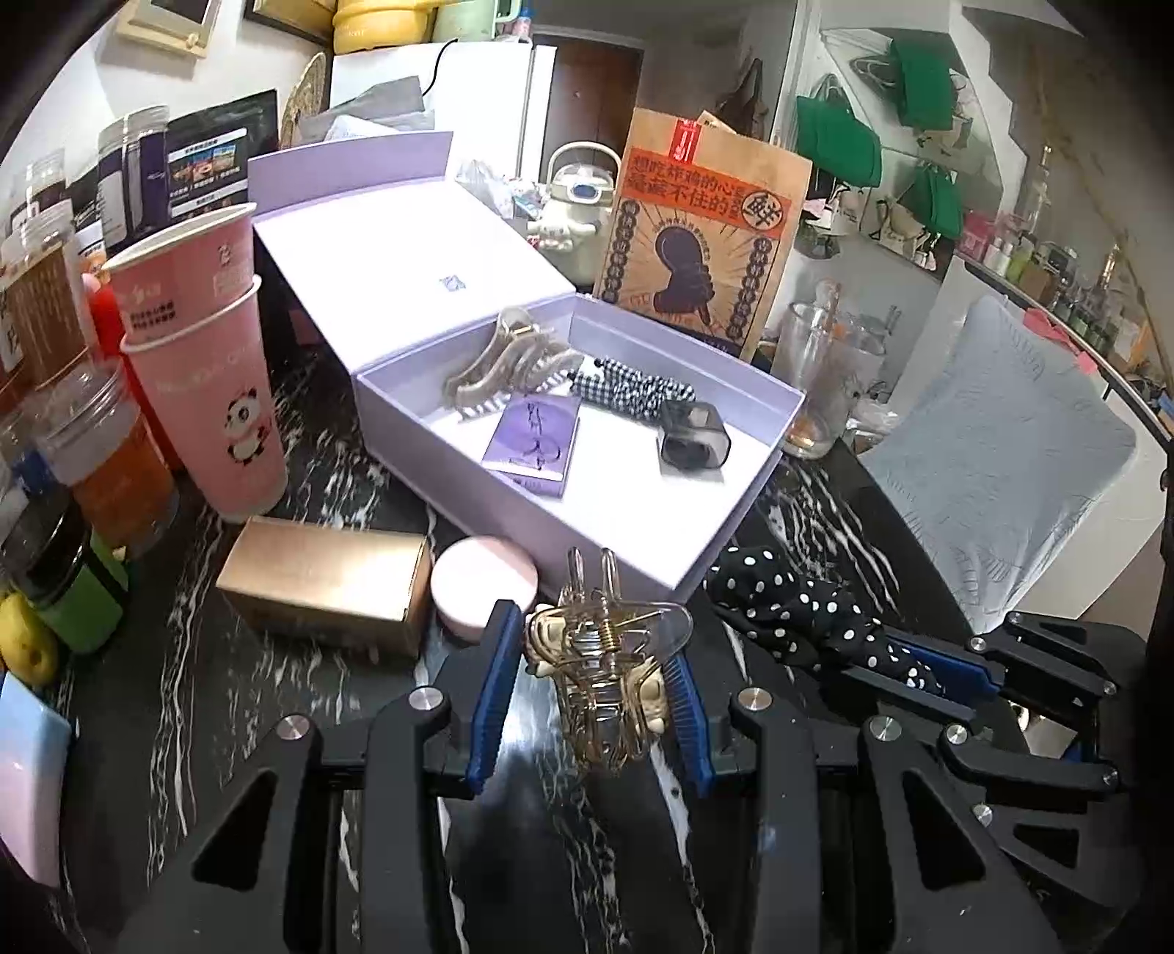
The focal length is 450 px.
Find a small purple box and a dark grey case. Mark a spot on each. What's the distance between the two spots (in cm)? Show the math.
Small purple box: pixel (533, 445), depth ≈ 27.7 cm
Dark grey case: pixel (694, 441), depth ≈ 28.4 cm
Offset in the image plane ≈ 10.3 cm
Depth offset = 28.4 - 27.7 = 0.7 cm
Total distance = sqrt(offset in the image plane^2 + depth offset^2) = sqrt(10.3^2 + 0.7^2) = 10.3 cm
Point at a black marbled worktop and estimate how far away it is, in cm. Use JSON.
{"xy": [284, 678], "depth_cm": 16.6}
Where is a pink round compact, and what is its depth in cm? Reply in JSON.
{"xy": [485, 588], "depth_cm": 19.8}
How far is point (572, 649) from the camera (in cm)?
10.3
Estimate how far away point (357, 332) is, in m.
0.255
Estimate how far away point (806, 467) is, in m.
0.336
